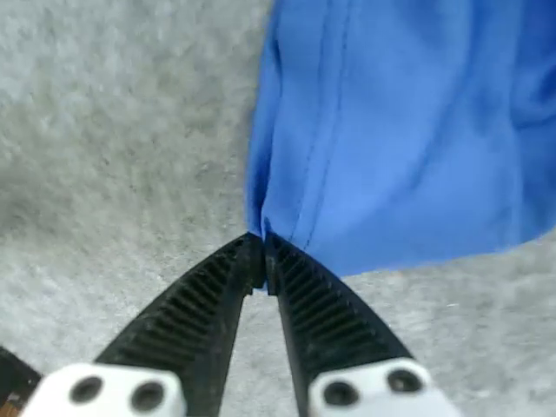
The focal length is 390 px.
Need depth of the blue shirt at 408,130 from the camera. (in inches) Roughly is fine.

5 inches

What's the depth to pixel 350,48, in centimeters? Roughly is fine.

13 centimeters

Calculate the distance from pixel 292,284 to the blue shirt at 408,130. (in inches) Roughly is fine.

3 inches

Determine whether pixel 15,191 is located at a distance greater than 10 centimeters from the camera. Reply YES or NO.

YES

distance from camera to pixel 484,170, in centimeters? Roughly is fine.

14 centimeters

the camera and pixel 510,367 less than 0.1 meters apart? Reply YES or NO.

NO

